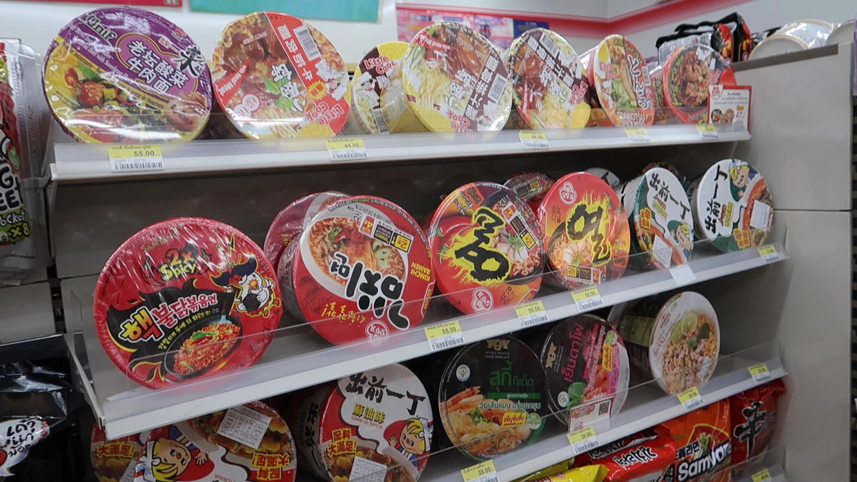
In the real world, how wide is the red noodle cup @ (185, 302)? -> Looks like 140 mm.
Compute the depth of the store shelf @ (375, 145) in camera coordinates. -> I'd estimate 780 mm.
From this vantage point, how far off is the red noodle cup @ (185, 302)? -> I'd estimate 690 mm.
